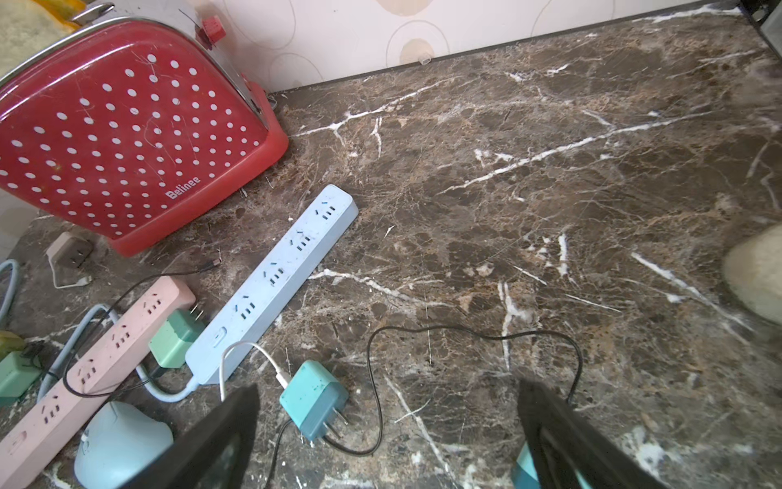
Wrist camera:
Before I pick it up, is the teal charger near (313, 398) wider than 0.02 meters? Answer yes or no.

Yes.

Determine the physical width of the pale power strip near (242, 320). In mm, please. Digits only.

49

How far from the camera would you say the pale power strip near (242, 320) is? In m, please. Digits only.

0.279

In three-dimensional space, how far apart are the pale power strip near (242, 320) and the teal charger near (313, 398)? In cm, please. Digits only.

11.0

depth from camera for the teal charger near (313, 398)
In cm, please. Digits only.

23.2

